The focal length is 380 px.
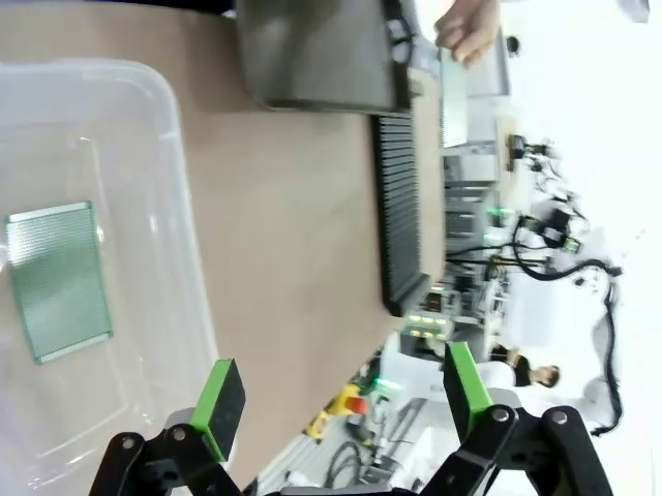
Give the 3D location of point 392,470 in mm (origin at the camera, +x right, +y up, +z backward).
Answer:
(213, -755, -1140)

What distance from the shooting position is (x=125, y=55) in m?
0.269

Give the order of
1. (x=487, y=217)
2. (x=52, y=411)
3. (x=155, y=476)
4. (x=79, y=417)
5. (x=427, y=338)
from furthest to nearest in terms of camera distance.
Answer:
(x=427, y=338), (x=487, y=217), (x=79, y=417), (x=52, y=411), (x=155, y=476)

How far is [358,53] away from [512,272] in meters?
2.634

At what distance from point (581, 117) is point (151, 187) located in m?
4.239

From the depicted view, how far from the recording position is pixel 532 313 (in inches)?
112.81

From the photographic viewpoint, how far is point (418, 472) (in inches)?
50.36

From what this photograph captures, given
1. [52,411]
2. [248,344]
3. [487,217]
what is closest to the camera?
[52,411]

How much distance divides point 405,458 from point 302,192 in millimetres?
1097

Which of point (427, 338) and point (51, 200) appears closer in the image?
point (51, 200)

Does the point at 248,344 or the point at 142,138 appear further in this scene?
the point at 248,344

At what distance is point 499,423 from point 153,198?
0.251 m

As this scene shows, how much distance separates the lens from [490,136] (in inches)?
140.55

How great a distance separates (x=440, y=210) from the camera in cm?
102.9

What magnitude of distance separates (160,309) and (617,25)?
15.025 feet

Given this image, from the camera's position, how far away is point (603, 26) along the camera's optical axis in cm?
263.5

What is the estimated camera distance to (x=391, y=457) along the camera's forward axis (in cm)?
118.0

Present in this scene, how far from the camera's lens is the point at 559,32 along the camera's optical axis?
2.940 meters

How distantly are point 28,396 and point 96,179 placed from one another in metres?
0.190

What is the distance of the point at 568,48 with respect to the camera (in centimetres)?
295.2

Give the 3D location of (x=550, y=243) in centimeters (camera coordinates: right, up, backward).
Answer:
(49.5, 2.2, -74.6)

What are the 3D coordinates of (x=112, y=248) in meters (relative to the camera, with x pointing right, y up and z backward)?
(-0.186, 0.004, -0.282)
